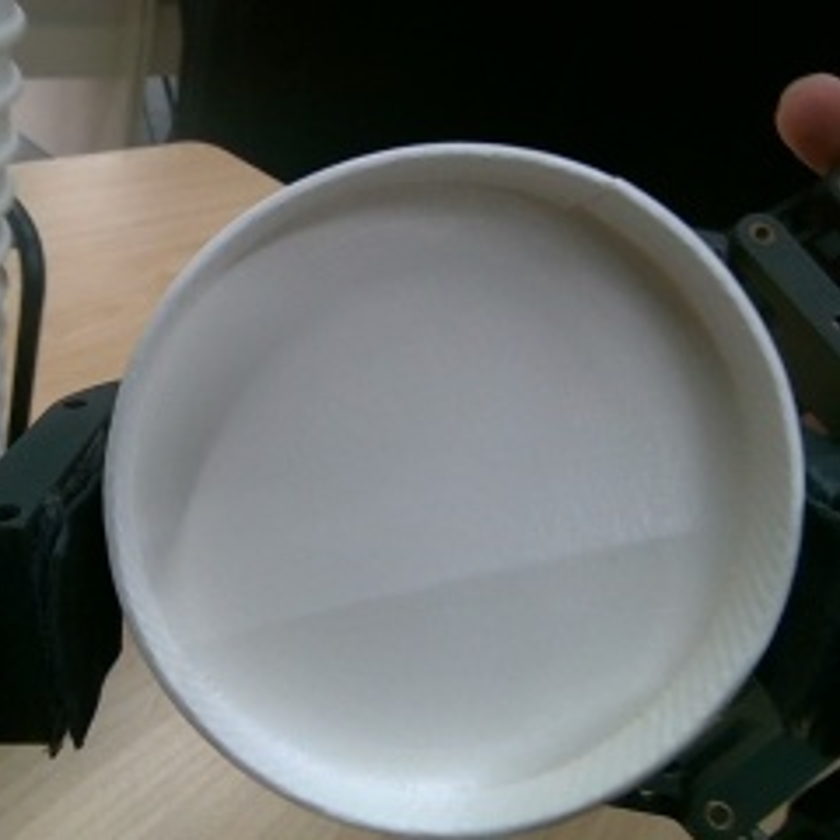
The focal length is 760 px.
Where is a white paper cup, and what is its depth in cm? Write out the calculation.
Pixel: (453, 481)
Endpoints: (106, 490), (799, 490)
Size in the image = 799 - 106 = 693 px
Actual size: about 6.9 cm
Distance = focal length * actual size / size in the image = 760 * 6.9 / 693 = 7.6 cm
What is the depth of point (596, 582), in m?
0.080
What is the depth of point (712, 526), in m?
0.079
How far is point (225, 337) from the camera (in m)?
0.079
